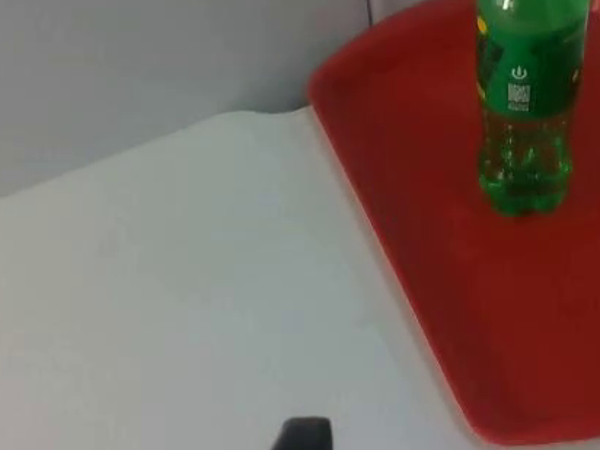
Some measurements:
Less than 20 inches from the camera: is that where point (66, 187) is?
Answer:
No
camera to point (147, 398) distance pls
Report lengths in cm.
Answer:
54.8 centimetres
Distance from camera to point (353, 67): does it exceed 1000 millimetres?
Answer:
No
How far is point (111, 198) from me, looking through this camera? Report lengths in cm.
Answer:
66.3 centimetres
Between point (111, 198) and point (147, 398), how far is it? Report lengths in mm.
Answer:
175 millimetres
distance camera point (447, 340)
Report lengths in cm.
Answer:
53.0 centimetres
